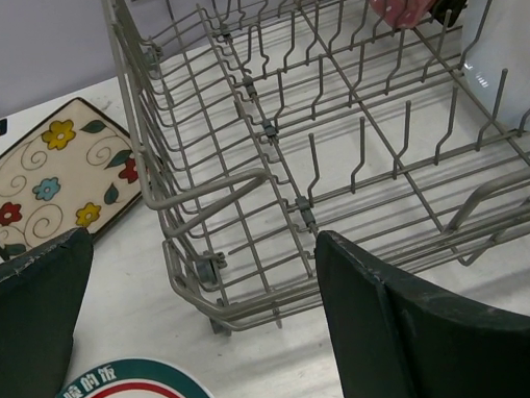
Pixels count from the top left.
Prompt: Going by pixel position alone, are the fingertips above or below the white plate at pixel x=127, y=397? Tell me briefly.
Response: The fingertips appear above the white plate at pixel x=127, y=397 in the shot.

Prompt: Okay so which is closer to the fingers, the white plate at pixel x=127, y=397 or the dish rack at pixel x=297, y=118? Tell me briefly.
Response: The white plate sits closer.

